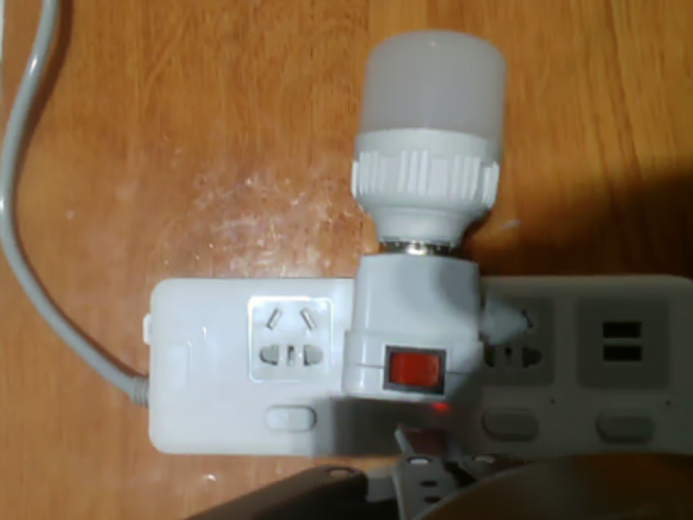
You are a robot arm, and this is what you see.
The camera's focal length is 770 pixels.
Relative to the camera, the switch at column 416, row 373 sits at a depth of 236 millimetres.
Of the bulb holder at column 413, row 332 and pixel column 92, row 423, the one in front from the camera's view is the bulb holder at column 413, row 332.
A string stretched from the switch at column 416, row 373 to the bulb holder at column 413, row 332 would measure 12 millimetres.
The estimated depth of pixel column 163, row 39 from the camera is 341 millimetres.
Straight-line distance, pixel column 29, row 500 to pixel column 303, row 21: 243 millimetres.
Pixel column 219, row 184 and the socket at column 247, row 364 sit about 84 millimetres from each other.
The straight-line distance between pixel column 357, row 22 and pixel column 163, row 39 is 86 millimetres.
The distance from the camera to the socket at column 247, row 364 is 303 millimetres.
